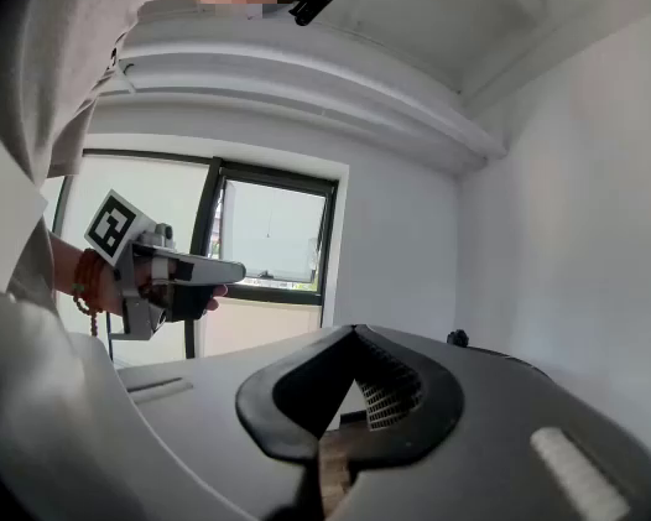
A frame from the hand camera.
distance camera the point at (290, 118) 102.6 cm.
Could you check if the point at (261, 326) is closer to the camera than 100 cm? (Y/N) N.
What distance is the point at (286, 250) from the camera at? 158.4 cm.
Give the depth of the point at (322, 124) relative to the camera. 104.0 cm.
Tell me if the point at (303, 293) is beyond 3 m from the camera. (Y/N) N.
